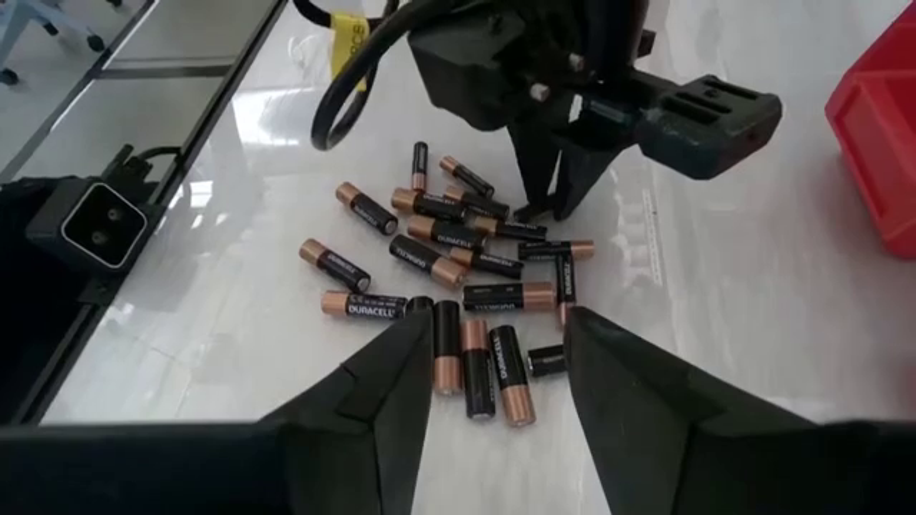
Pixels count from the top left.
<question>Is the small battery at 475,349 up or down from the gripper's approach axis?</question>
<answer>down</answer>
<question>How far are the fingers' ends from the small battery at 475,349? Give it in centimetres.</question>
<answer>~12.7 cm</answer>
